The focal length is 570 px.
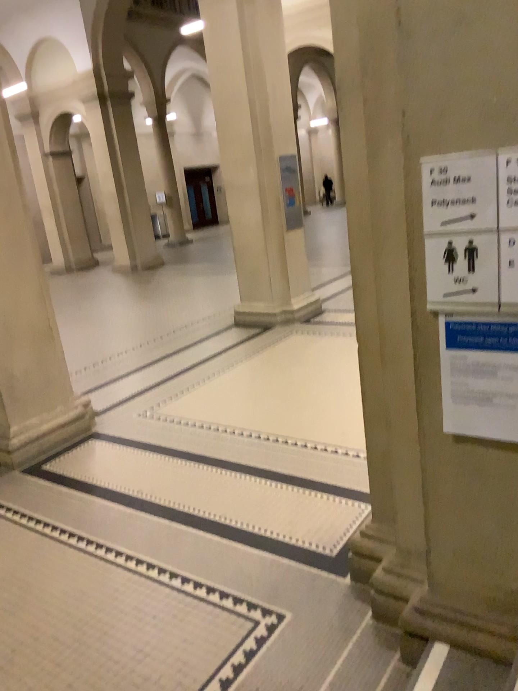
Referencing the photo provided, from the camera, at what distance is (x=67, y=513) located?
3457 mm

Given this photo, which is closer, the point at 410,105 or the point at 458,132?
the point at 458,132

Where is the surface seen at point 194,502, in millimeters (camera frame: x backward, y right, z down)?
(-3357, -373, 964)

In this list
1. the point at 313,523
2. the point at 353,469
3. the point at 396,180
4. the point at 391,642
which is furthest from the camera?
the point at 353,469

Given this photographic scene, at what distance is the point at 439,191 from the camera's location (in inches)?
66.6

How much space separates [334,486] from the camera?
10.8 ft

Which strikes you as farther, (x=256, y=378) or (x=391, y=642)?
(x=256, y=378)

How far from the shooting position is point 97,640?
241 cm

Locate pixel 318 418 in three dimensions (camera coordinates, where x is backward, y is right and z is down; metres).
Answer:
(-4.19, 0.44, 0.59)

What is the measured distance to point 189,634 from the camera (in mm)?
2416

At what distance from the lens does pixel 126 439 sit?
4.24m

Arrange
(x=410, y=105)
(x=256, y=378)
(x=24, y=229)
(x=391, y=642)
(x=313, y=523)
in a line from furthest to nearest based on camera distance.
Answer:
(x=256, y=378), (x=24, y=229), (x=313, y=523), (x=391, y=642), (x=410, y=105)

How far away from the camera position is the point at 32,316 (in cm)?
436

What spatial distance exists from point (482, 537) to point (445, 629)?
1.28 feet

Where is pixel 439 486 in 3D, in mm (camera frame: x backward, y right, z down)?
(-1989, 633, 515)

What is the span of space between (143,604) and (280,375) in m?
2.58

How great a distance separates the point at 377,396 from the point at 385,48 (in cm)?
120

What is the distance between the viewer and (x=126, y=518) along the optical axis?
329 cm

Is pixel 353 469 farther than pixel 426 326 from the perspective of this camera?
Yes

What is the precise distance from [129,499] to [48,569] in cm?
62

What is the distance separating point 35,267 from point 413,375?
3.34 m

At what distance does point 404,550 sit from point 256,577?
75cm

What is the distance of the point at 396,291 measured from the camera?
2.03 m
